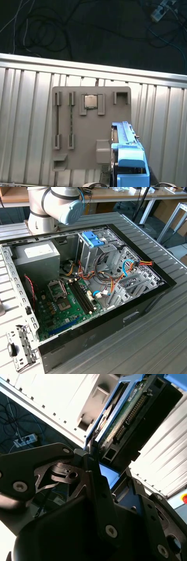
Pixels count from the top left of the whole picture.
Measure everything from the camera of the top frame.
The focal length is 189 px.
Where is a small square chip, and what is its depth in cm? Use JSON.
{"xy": [91, 101], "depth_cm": 48.9}
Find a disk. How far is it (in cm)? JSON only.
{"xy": [129, 172], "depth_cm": 12.4}
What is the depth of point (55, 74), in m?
0.502
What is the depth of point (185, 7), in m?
1.388
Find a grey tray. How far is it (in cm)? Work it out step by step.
Position in the image: (75, 150)
Edges: (91, 86), (91, 169)
Size in the image = 169 - 86 = 83 px
Physical size ~ 21.7 cm
Distance from the camera = focal length * physical size / size in the image = 189 * 21.7 / 83 = 49.4 cm
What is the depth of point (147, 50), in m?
1.372
